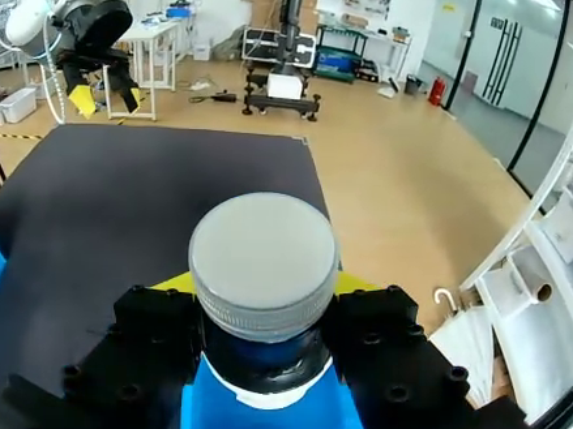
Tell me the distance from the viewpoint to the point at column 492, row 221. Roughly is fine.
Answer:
176 cm
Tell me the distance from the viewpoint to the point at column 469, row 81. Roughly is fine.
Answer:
290 cm
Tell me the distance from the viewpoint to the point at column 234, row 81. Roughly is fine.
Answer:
278 cm
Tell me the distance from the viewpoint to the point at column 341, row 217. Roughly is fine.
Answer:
160 cm
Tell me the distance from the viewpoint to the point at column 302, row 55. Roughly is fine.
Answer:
296 cm
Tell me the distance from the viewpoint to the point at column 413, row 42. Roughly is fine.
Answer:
356 cm
